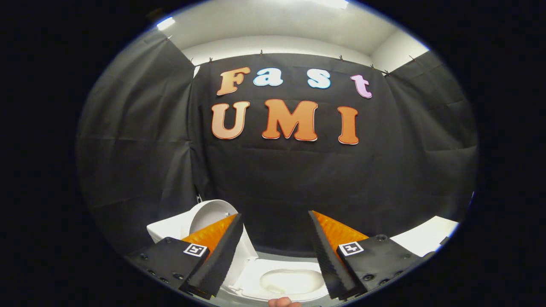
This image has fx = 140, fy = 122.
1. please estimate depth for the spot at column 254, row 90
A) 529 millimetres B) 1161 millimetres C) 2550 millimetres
B
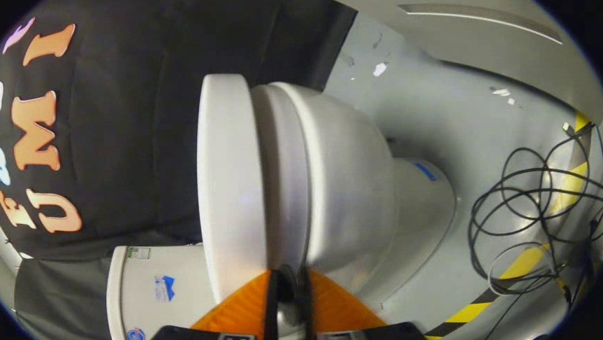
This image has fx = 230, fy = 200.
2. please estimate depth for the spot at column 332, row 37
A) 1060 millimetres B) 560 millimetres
A
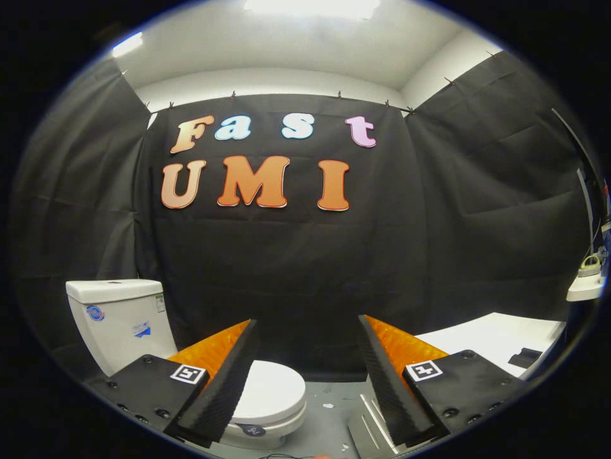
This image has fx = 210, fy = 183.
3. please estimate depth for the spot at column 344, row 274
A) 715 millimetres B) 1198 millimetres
B
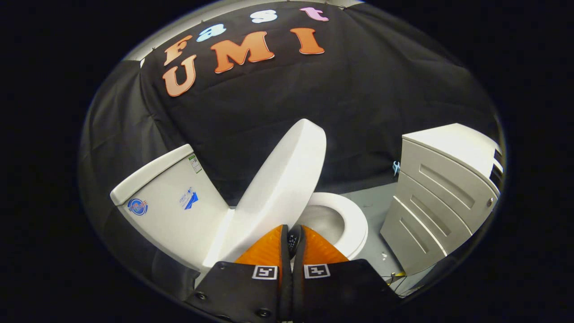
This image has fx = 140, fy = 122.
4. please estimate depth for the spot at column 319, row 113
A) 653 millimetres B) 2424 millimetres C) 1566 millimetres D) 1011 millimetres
D
